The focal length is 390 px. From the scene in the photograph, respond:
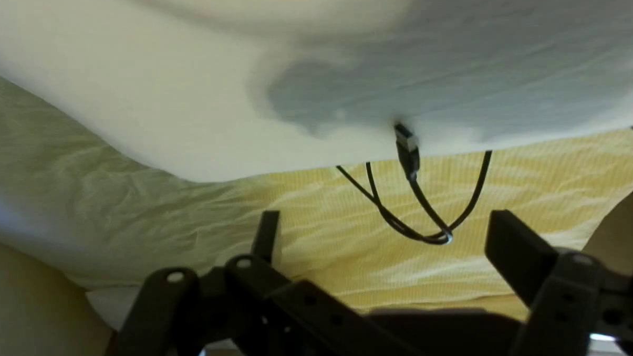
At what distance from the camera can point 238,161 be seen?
0.28 m

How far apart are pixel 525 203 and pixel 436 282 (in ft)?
1.07

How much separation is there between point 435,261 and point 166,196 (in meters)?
0.53

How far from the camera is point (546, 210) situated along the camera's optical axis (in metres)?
0.56

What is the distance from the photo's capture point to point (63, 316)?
124.8 cm

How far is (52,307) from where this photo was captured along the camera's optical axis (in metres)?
1.21

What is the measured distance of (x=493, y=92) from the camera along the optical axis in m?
0.17

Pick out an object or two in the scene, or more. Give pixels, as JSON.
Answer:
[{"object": "thin looping black cable", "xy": [410, 159]}]

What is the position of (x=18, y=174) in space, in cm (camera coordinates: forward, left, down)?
(70.9, 54.9, -0.6)

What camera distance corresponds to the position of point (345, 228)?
0.74 m

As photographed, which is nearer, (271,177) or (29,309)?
(271,177)

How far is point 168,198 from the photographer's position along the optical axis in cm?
73.5

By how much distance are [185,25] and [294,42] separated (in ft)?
0.15

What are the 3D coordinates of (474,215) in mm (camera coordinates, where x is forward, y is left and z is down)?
(609, -249, 58)

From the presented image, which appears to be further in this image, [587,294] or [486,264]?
[486,264]

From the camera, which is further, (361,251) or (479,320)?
(361,251)

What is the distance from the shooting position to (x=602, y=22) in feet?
0.44

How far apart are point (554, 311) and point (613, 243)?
5.803 feet
